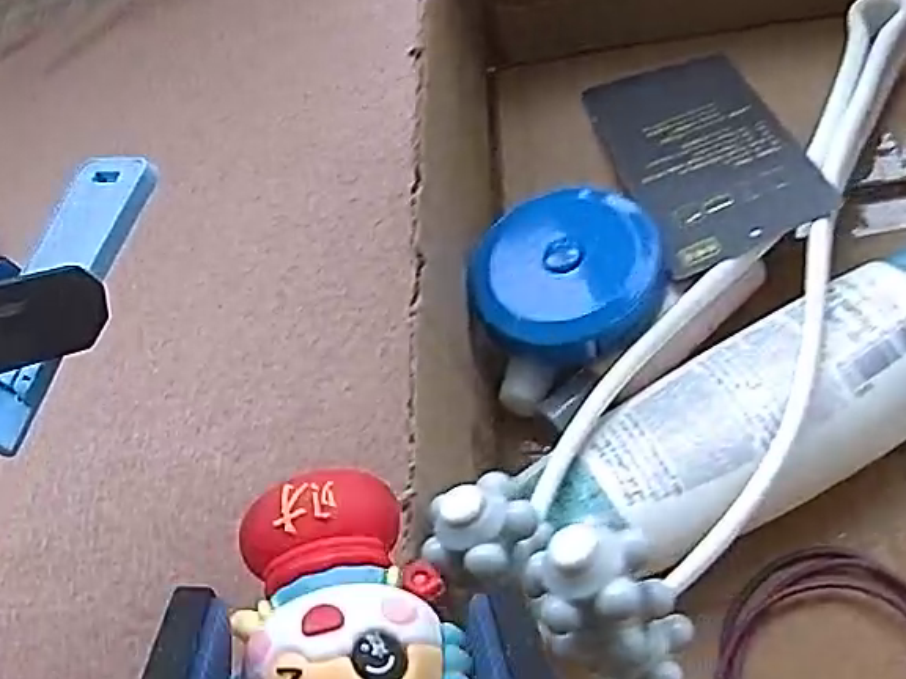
- From the camera, which is not to the right of the other, the cartoon figure keychain or the blue round tape measure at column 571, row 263?
= the cartoon figure keychain
- Which side of the cartoon figure keychain, left or right, should a spoon go if it must sit between the cartoon figure keychain and the blue round tape measure in the picture?
= right
- For which would a laser rangefinder at the camera measure a shorter light flight time: the blue round tape measure or the cartoon figure keychain?
= the cartoon figure keychain
